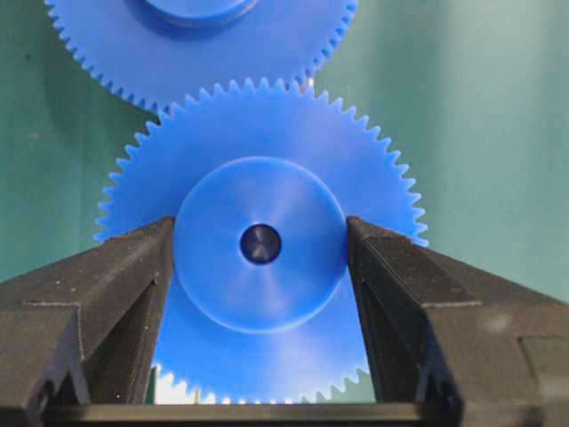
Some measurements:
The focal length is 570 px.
[request] What distance separates the surface at x=449, y=359 from the surface at x=68, y=267?
[reply] 78 millimetres
[request] Who is nearer to the camera, the surface at x=68, y=267 or the surface at x=514, y=312?
[reply] the surface at x=514, y=312
[request] Which of these is closer to the viewer: the surface at x=420, y=36 or the surface at x=475, y=354?
[reply] the surface at x=475, y=354
[request] Where along the depth axis is the surface at x=514, y=411, counting from the camera?
[reply] 73 millimetres
[request] how far is the surface at x=420, y=36 from the surface at x=514, y=312 in real life
[reply] 185 millimetres
[request] How far away from the viewer does the surface at x=437, y=310 sit?
[reply] 94 millimetres
[request] Say how far the surface at x=475, y=354 is from the surface at x=514, y=411.
[reply] 13 millimetres
[request] Say the depth of the surface at x=449, y=359.
[reply] 84 millimetres
